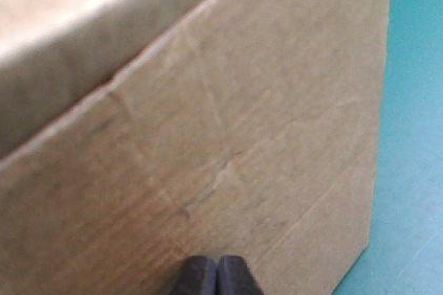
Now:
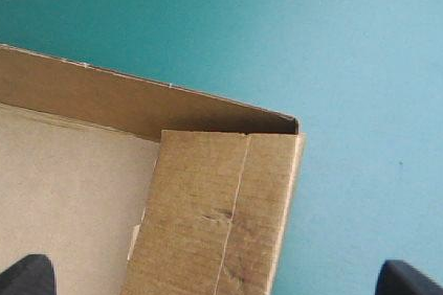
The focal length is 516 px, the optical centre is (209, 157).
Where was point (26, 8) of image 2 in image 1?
out of view
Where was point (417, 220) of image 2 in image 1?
out of view
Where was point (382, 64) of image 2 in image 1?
out of view
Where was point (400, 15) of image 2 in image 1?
out of view
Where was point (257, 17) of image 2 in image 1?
out of view
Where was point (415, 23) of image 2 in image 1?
out of view
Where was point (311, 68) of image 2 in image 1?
out of view
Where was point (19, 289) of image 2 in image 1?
on the gripper
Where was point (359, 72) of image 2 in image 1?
out of view
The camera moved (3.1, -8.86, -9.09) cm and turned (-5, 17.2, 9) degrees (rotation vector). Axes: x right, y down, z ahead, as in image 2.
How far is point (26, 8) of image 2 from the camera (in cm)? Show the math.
In image 1: out of view, so can't triangulate
Estimated depth: about 39.8 cm
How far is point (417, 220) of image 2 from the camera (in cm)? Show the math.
In image 1: out of view, so can't triangulate
Estimated depth: about 34.3 cm
